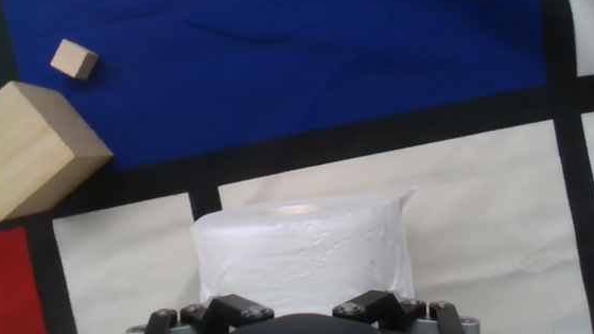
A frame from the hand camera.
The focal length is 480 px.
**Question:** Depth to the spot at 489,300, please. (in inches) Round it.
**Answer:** 13 in

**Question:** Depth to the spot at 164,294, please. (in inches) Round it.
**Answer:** 14 in

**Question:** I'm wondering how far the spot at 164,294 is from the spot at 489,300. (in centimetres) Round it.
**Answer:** 23 cm

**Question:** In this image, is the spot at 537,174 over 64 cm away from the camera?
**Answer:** No

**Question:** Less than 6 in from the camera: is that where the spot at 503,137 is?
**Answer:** No

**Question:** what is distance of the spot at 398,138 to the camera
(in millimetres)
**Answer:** 341 mm

